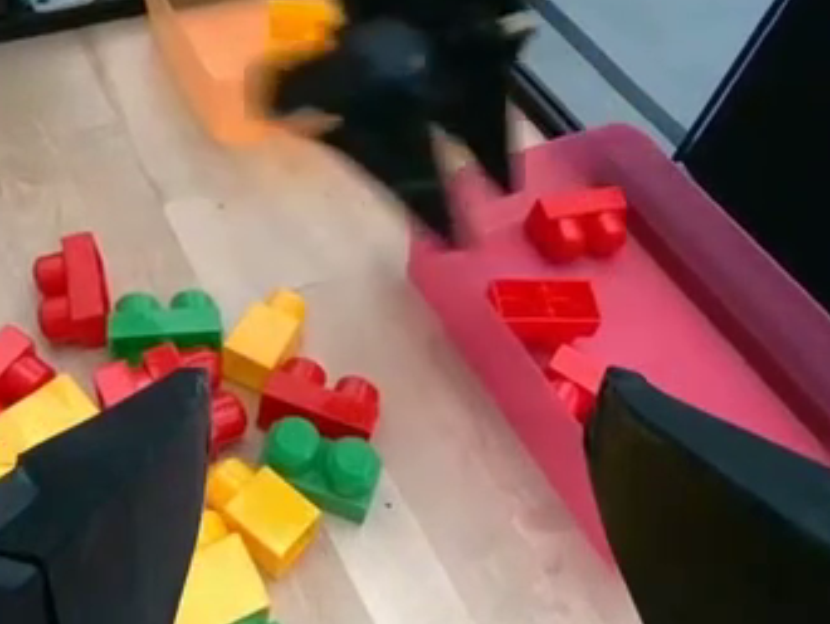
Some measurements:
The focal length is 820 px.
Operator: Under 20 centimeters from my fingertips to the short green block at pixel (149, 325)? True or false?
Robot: false
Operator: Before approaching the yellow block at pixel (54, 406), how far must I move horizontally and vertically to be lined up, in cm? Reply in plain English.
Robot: 15.2 centimeters to the left and 16.3 centimeters down, roughly.
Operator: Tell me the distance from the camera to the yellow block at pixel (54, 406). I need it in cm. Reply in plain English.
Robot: It's 41.8 centimeters away.
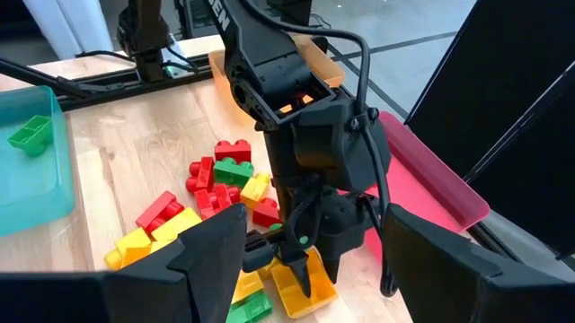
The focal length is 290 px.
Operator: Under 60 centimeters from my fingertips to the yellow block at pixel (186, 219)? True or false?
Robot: true
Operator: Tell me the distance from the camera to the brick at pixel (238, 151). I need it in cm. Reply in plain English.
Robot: It's 50.5 centimeters away.
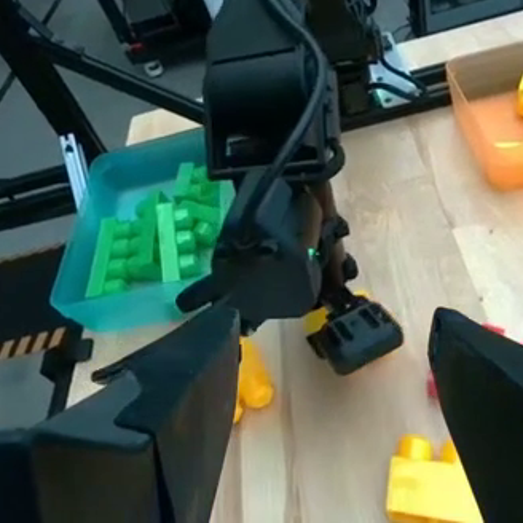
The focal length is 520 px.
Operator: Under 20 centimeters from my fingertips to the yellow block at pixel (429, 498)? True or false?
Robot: false
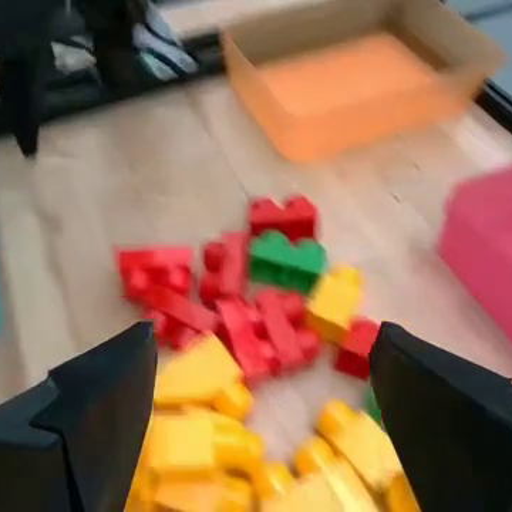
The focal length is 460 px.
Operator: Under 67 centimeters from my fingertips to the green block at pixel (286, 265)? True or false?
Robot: true
